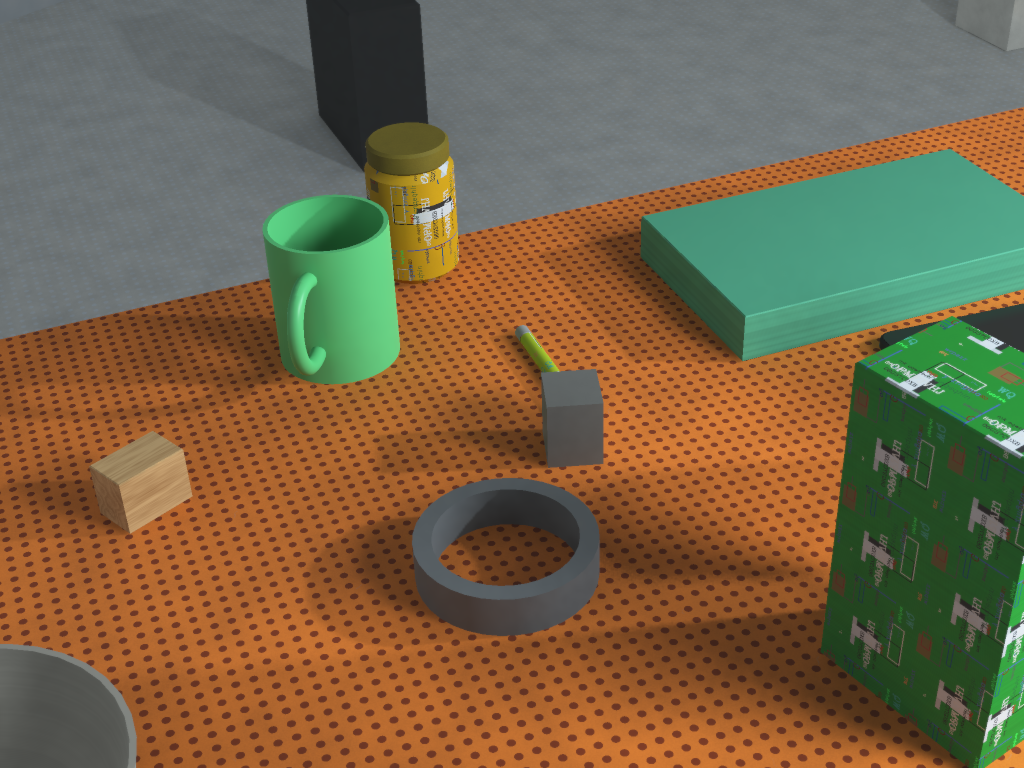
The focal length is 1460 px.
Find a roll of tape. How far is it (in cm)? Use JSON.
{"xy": [513, 601], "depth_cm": 70.5}
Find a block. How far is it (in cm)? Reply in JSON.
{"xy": [572, 418], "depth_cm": 81.1}
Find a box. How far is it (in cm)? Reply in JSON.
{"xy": [841, 251], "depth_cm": 95.7}
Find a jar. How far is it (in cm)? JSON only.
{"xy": [415, 198], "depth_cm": 96.3}
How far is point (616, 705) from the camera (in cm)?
67.8
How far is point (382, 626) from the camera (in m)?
0.726
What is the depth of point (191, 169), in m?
2.671
